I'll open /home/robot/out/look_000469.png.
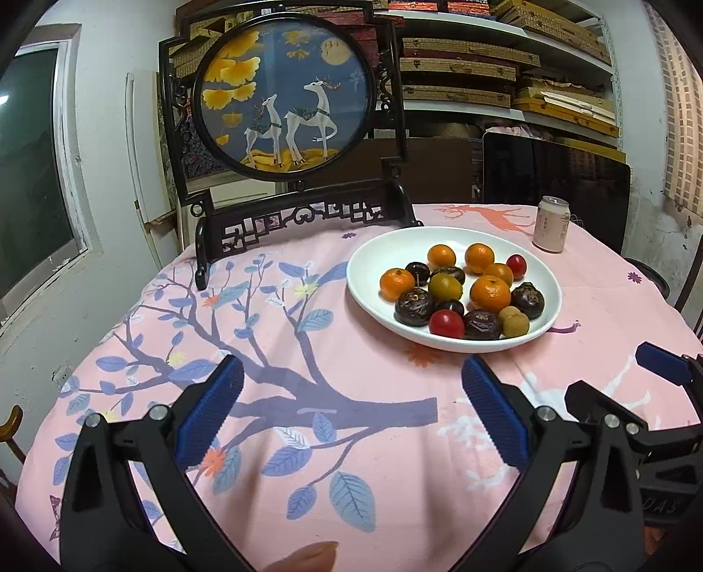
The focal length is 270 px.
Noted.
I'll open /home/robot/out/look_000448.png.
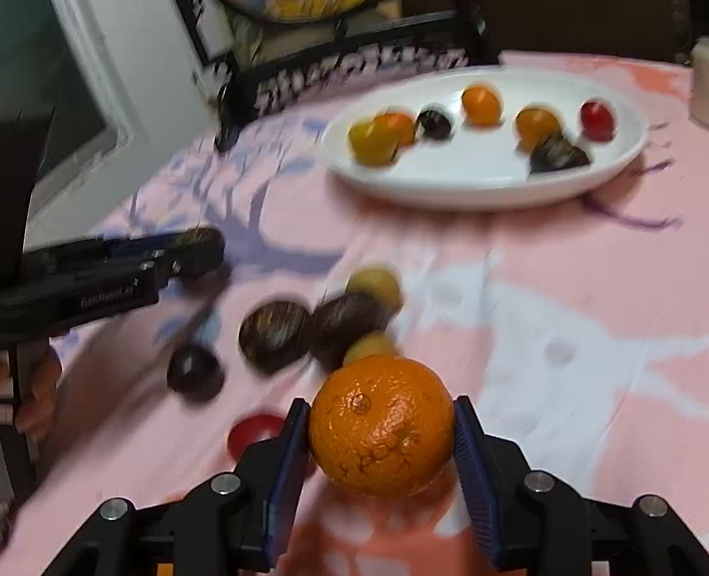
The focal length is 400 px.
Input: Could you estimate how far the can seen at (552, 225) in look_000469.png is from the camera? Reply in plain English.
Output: The depth is 361 mm.
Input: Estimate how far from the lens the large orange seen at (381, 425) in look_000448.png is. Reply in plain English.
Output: Roughly 104 mm from the viewpoint.
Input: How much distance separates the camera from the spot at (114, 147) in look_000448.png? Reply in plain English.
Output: Roughly 1180 mm.
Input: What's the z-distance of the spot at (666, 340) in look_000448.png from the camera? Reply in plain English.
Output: I'd say 131 mm.
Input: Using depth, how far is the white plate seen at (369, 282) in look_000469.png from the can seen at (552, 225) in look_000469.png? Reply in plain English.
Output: Estimated: 337 mm.
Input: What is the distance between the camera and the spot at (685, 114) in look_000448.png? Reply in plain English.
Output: 269 mm, roughly.
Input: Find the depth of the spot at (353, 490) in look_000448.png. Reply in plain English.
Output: That's 104 mm.
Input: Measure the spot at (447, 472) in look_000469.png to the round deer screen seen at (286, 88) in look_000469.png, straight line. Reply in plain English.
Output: Looks like 506 mm.
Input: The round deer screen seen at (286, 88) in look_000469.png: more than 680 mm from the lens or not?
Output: no
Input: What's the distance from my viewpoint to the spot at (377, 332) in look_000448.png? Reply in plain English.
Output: Maybe 161 mm.
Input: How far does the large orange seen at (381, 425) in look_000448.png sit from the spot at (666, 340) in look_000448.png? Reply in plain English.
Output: About 131 mm apart.
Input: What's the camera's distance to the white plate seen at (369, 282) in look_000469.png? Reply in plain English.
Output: The depth is 318 mm.
